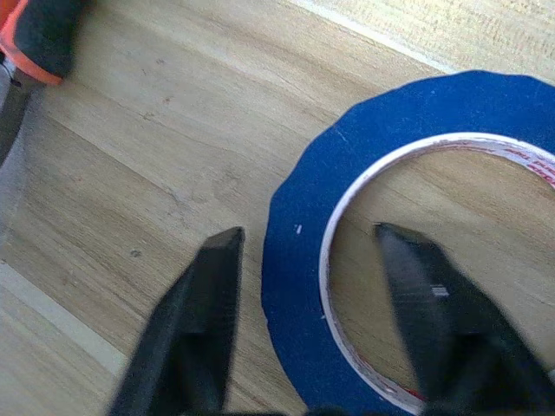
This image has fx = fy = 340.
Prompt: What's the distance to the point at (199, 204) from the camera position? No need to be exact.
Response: About 12 cm from the camera.

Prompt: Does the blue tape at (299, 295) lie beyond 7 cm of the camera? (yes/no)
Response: Yes.

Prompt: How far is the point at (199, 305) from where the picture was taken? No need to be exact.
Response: That's 7 cm.

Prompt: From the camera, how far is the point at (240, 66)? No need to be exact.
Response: I'd say 12 cm.

